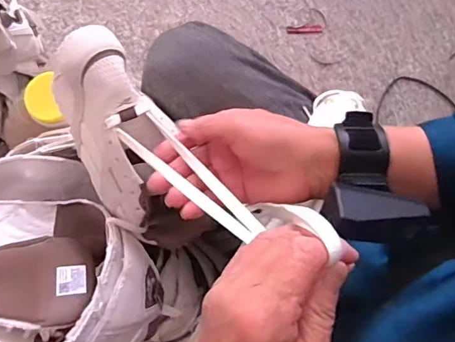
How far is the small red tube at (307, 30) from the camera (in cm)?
93.0
